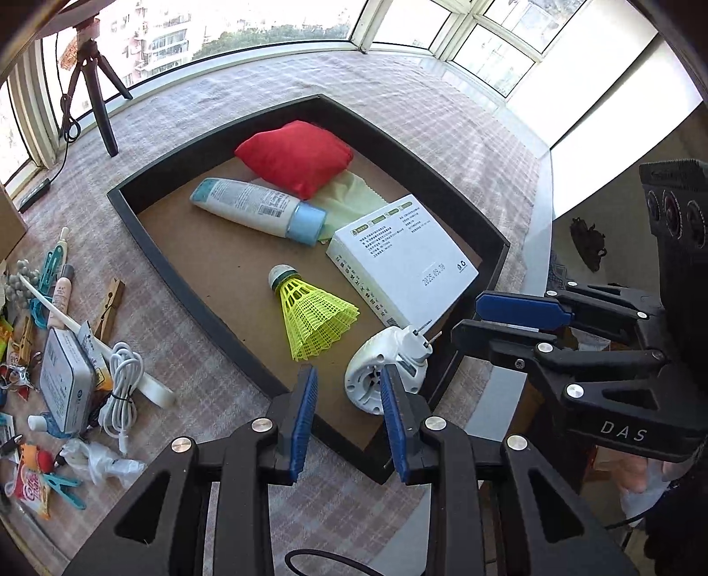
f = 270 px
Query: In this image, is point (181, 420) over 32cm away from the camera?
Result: nope
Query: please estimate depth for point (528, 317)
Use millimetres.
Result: 134
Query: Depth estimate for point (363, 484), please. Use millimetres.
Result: 189
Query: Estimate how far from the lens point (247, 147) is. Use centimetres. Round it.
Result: 24
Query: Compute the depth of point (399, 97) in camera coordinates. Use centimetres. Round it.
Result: 51
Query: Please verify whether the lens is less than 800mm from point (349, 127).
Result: yep
